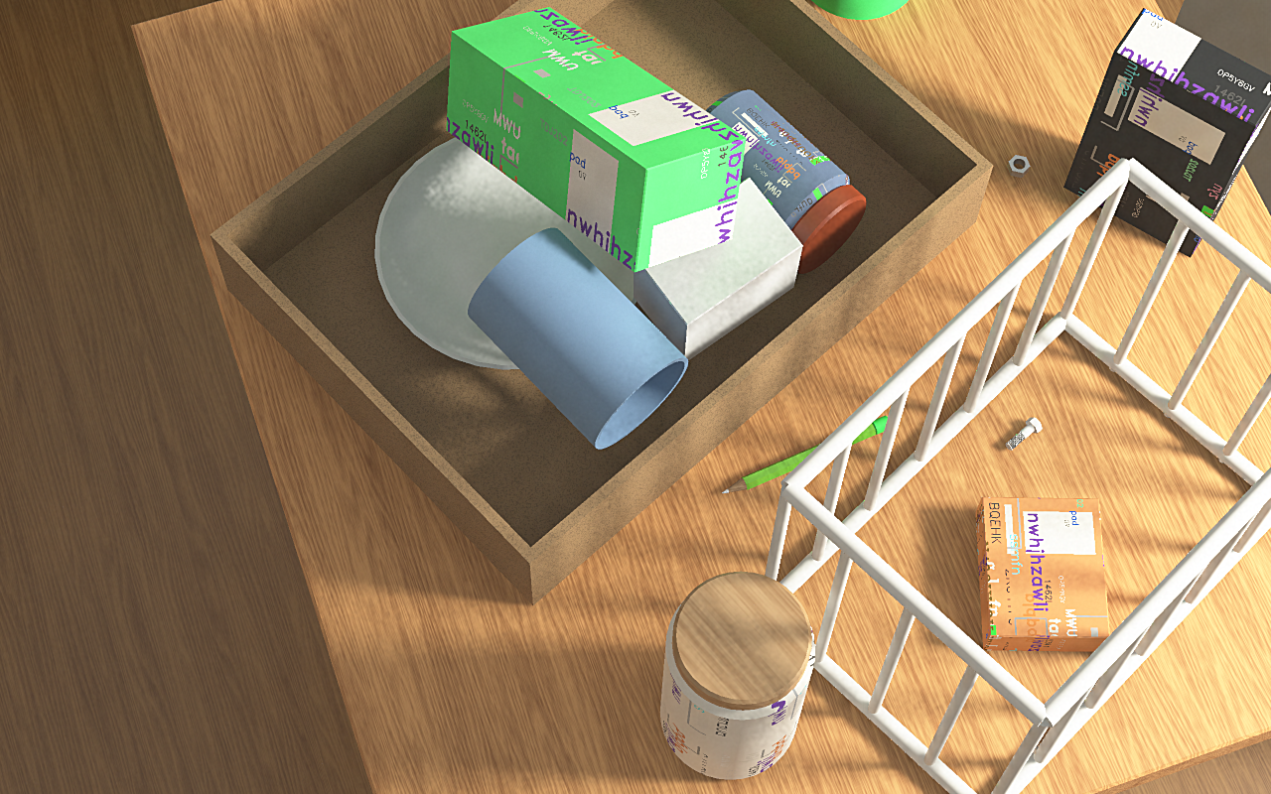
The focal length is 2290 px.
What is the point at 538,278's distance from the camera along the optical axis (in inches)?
53.18

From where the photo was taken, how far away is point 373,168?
1522mm

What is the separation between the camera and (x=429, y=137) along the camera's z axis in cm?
154.9

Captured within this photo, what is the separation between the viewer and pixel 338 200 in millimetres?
1519

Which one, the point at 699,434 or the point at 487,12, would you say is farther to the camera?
the point at 487,12

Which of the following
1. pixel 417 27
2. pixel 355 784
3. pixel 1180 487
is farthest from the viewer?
pixel 355 784

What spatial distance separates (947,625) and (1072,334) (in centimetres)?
35.9

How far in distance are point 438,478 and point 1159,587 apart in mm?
439

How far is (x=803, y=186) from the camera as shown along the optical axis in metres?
1.461

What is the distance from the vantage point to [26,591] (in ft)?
6.798

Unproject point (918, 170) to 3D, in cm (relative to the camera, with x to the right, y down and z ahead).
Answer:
(19.0, -15.2, 153.8)

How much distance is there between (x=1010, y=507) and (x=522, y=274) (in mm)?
338

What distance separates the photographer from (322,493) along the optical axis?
4.761 feet

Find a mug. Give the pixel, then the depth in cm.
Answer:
[577, 336], 134.1 cm

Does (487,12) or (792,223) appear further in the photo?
(487,12)

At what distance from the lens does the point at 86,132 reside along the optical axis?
2272 millimetres

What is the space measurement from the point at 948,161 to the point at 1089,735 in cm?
38.2

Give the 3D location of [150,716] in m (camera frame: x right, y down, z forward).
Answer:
(-0.428, 0.282, 2.025)
